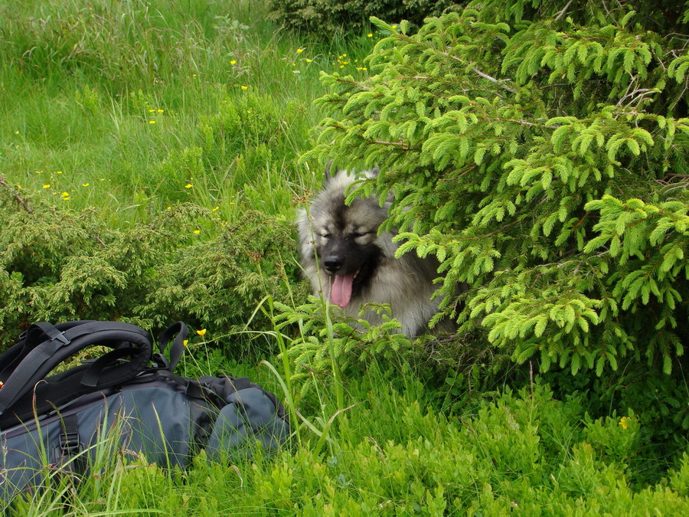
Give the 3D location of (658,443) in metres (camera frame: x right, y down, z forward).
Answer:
(1.22, 0.72, 2.39)

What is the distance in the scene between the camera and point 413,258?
3496 mm

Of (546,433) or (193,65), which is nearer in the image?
(546,433)

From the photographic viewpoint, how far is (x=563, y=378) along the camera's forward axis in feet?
8.75

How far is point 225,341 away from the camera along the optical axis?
11.9 feet

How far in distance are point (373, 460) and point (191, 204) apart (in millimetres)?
2351

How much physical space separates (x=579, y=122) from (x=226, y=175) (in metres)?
3.41

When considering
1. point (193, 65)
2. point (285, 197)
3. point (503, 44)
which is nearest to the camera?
point (503, 44)

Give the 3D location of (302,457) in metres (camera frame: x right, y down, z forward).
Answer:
(-0.16, 0.73, 2.25)

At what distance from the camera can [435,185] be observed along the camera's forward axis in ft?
8.94

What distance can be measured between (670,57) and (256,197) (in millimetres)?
3068

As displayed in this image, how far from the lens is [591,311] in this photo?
6.57 ft

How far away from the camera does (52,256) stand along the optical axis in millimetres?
3438

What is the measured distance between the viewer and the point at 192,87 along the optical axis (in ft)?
20.1

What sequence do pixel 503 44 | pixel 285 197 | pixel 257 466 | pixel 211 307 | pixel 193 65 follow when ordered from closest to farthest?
1. pixel 257 466
2. pixel 503 44
3. pixel 211 307
4. pixel 285 197
5. pixel 193 65

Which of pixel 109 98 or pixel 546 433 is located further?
pixel 109 98

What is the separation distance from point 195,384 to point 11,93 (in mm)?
5107

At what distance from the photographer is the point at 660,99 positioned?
8.27ft

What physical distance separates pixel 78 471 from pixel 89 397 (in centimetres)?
31

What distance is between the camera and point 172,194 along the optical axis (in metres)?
5.07

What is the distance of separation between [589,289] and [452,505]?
2.96 ft

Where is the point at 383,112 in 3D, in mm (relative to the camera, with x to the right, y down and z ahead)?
(162, -599, 2529)

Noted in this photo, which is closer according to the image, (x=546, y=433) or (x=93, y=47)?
(x=546, y=433)
